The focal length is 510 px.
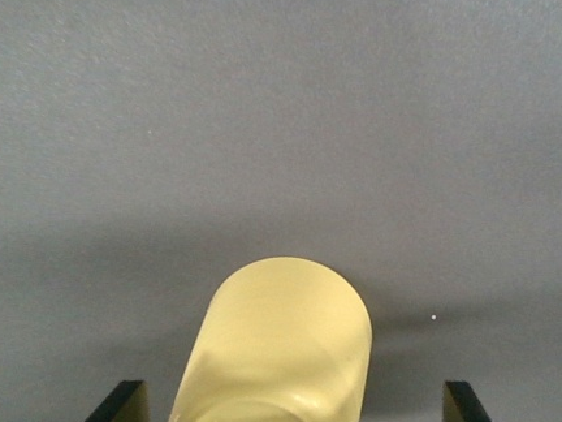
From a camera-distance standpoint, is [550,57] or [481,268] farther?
[481,268]

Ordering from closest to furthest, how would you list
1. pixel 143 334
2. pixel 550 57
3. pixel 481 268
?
1. pixel 550 57
2. pixel 481 268
3. pixel 143 334

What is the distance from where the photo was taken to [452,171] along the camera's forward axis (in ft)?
0.67

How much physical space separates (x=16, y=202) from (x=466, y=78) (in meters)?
0.20

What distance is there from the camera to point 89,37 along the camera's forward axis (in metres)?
0.21

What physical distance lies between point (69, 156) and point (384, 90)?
13.4 cm

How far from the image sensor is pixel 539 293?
0.21 meters

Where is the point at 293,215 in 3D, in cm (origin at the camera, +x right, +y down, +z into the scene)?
(0.6, 0.2, 21.6)

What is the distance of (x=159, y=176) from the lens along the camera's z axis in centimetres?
21.8

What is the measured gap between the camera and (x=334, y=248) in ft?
0.71

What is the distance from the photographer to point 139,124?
0.21 metres

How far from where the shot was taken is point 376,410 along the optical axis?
232 mm

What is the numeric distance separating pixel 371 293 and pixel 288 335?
6.4 cm

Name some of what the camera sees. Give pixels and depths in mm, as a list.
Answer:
- yellow cup [272, 390]: 143 mm

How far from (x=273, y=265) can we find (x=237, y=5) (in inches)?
4.17

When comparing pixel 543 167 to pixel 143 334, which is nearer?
pixel 543 167

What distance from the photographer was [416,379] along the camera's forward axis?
8.93 inches

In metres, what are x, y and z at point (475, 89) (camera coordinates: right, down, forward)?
(0.078, -0.049, 0.197)
